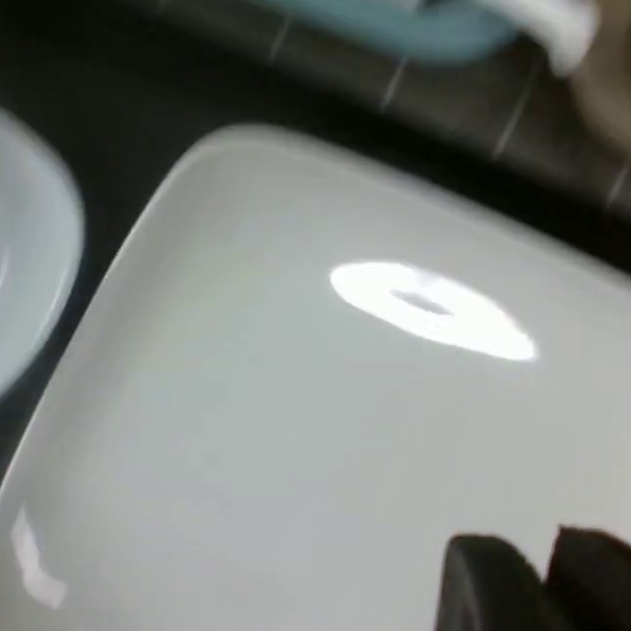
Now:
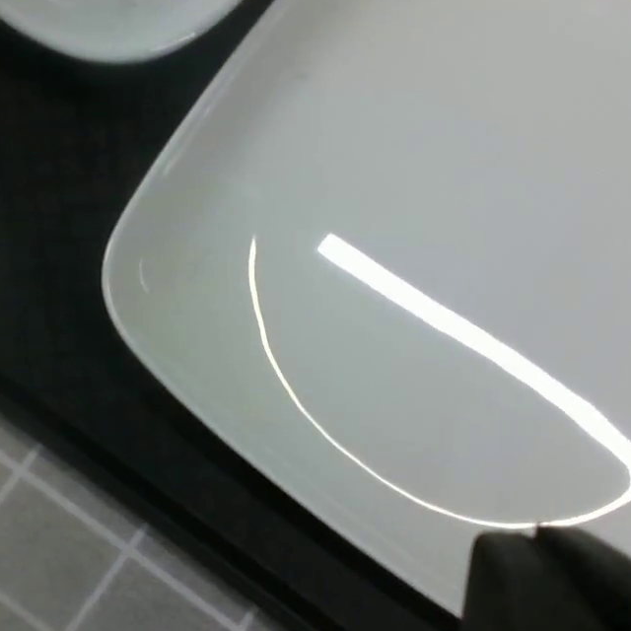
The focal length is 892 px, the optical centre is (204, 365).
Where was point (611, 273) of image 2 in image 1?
[449, 492]
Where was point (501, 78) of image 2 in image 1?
[317, 321]
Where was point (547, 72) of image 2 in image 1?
[359, 308]
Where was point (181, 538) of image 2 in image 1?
out of view
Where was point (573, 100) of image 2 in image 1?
[388, 330]
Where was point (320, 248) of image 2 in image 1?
[177, 519]
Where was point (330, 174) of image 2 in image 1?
[173, 445]
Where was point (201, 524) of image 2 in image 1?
out of view
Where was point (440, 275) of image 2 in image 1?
[292, 523]
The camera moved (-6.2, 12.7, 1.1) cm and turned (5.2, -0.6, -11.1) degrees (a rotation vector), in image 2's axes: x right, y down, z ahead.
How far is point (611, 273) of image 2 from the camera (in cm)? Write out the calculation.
Match in image 1: (449, 492)
Lens distortion: small
Without the rotation = (449, 492) rotated by (-5.2, 0.6, 11.1) degrees = (426, 623)
Disparity in y = 623 - 273 = 350 px
Pixels from centre = 623 - 365 = 258 px
Depth = (focal length · move down - pixels from centre · move ahead) / disparity = (892 · 12.7 - 258 · 1.1) / 350 = (11328.4 - 283.8) / 350 = 11044.6 / 350 = 31.6 cm
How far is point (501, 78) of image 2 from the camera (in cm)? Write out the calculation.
Match in image 1: (317, 321)
Lens distortion: small
Without the rotation = (317, 321) rotated by (-5.2, 0.6, 11.1) degrees = (325, 425)
Disparity in y = 425 - 78 = 347 px
Pixels from centre = 425 - 365 = 60 px
Depth = (focal length · move down - pixels from centre · move ahead) / disparity = (892 · 12.7 - 60 · 1.1) / 347 = (11328.4 - 66) / 347 = 11262.4 / 347 = 32.5 cm
